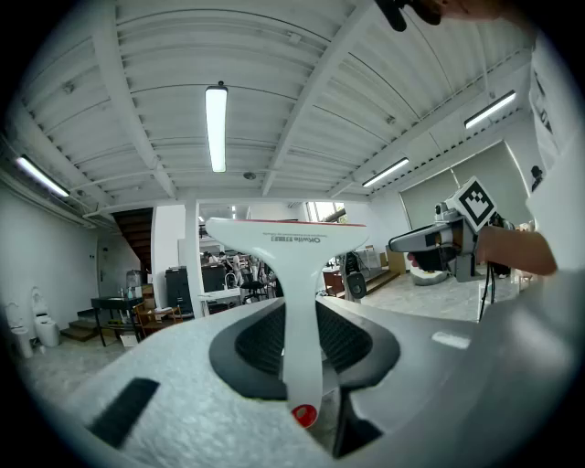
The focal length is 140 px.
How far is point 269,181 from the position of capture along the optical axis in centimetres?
256.1

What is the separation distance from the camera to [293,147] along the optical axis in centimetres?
201.5

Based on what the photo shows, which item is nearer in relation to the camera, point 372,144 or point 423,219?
point 372,144

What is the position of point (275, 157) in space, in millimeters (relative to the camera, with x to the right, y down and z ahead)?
(-320, -1182, 2019)

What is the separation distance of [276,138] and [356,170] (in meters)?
2.004

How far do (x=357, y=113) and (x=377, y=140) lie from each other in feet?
2.608

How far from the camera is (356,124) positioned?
5.381 feet

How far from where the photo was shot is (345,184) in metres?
3.322

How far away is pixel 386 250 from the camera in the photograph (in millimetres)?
4320

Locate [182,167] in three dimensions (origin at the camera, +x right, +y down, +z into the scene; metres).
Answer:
(-1.893, -1.082, 1.804)

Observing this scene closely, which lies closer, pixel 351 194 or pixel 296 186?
pixel 296 186

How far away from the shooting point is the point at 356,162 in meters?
2.624

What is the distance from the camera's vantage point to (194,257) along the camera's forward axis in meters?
2.208

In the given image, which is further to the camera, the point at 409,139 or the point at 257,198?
the point at 257,198

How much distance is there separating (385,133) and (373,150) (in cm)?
44.5

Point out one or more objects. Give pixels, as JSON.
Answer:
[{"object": "handle", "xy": [300, 320]}]

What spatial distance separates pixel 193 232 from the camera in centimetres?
229.4

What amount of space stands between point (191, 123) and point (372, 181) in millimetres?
3430
